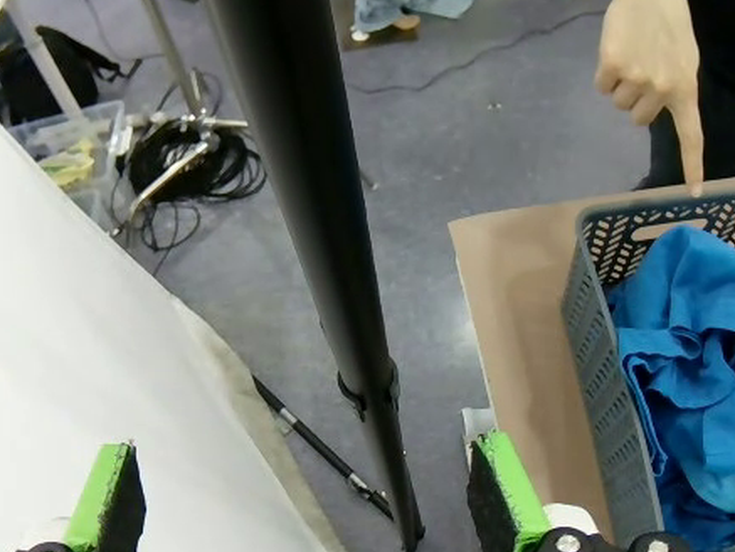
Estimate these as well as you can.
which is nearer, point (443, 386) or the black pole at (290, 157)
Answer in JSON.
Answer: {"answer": "black pole at (290, 157)"}
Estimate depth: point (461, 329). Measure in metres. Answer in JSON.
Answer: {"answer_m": 1.54}
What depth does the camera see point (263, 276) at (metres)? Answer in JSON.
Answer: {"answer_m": 1.67}
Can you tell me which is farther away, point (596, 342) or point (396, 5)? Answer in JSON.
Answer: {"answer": "point (396, 5)"}
